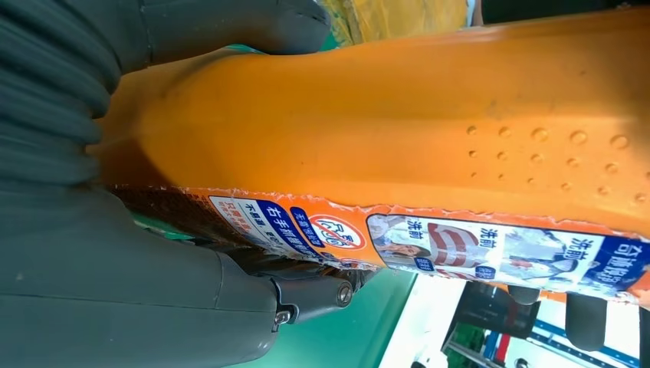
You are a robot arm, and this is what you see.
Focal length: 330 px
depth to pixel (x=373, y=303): 53.0 cm.
